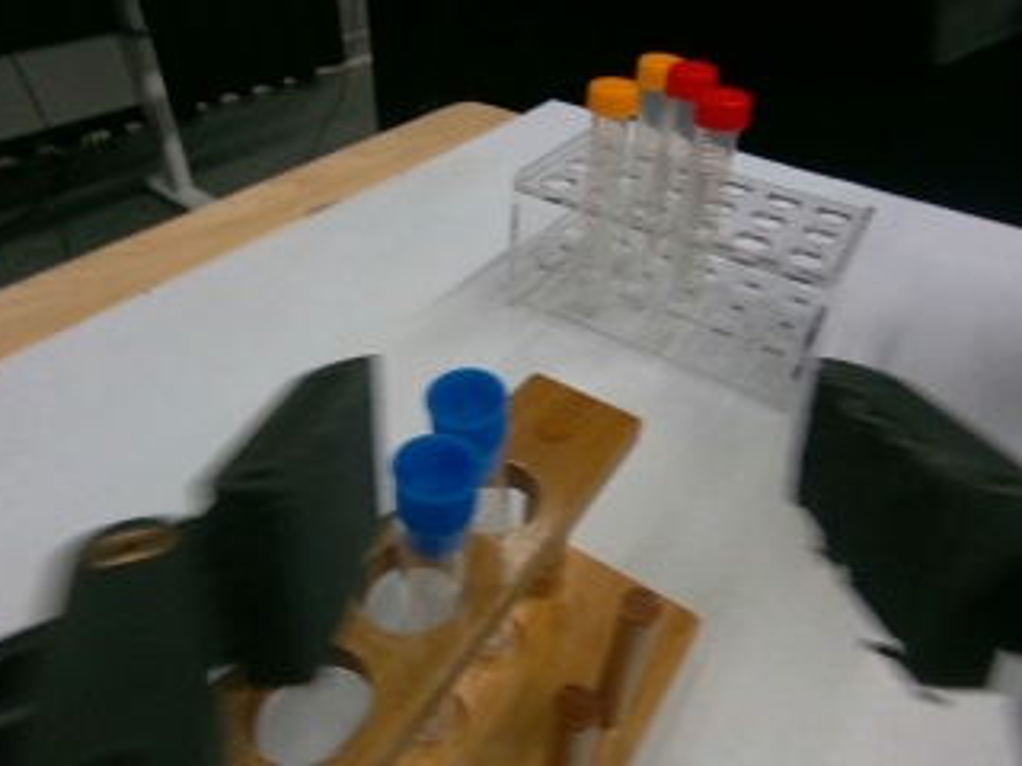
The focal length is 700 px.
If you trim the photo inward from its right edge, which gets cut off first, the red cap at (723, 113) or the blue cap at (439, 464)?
The red cap

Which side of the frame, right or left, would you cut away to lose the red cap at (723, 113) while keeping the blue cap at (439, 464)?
Right

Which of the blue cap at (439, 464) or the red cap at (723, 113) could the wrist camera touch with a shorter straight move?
The blue cap

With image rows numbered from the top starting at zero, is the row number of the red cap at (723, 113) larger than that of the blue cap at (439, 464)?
No

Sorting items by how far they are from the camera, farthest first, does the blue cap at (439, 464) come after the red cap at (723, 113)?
Yes

